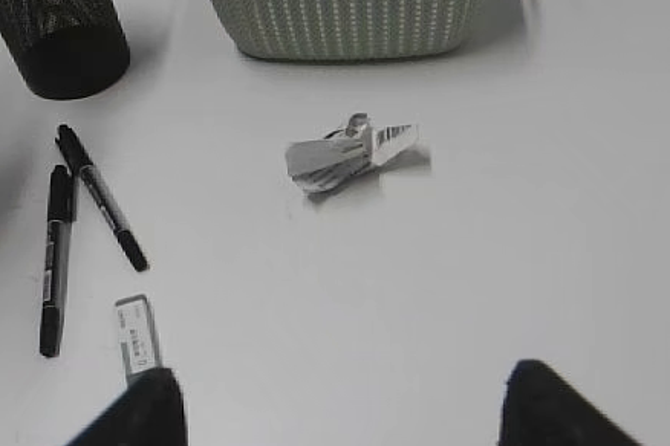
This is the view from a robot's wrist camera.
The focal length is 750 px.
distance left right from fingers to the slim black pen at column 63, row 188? It's 16.2 cm left.
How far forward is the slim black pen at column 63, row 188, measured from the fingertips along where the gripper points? Still 33.2 cm.
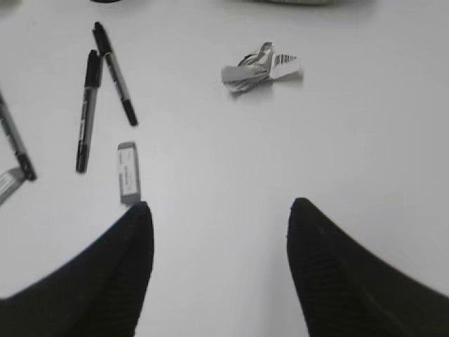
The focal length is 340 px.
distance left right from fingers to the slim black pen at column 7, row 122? It's 20.7 cm left.
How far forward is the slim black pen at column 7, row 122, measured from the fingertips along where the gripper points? Still 22.9 cm.
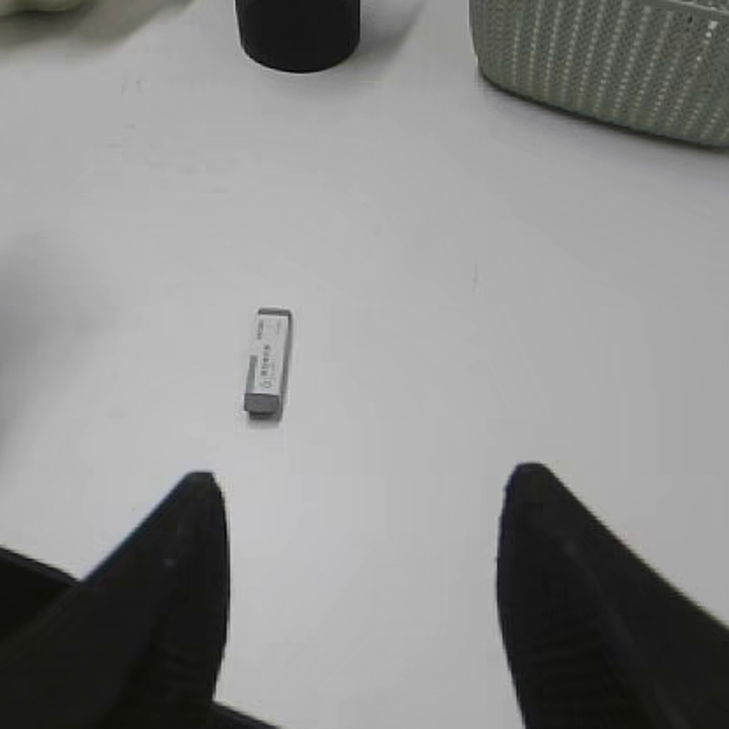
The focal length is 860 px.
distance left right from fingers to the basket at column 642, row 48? It's 14.5 cm right.
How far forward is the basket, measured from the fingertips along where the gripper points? Still 36.1 cm.
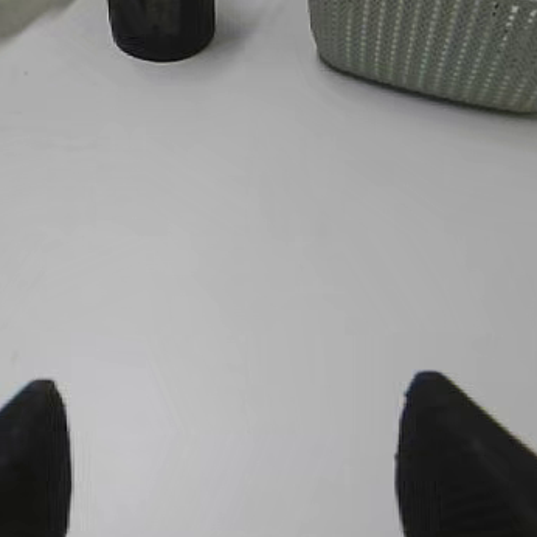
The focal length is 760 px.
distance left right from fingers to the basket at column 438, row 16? It's 12.4 cm right.
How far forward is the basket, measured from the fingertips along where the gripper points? Still 37.2 cm.
